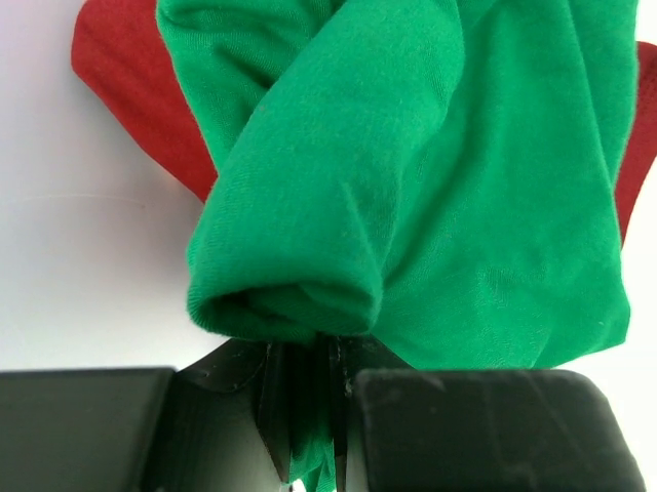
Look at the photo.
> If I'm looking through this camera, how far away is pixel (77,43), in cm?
18.6 cm, roughly.
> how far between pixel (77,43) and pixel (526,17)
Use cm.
Somewhere around 19.3 cm.
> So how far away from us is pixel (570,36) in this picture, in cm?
13.1 cm or so.
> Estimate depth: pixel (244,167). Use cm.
8.4 cm, roughly.
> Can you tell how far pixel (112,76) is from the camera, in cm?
Depth: 19.3 cm.
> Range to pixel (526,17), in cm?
Looks like 12.9 cm.
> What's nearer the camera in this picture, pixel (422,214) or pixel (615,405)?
Pixel (422,214).
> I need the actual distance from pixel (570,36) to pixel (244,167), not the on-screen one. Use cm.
Straight line: 12.0 cm.
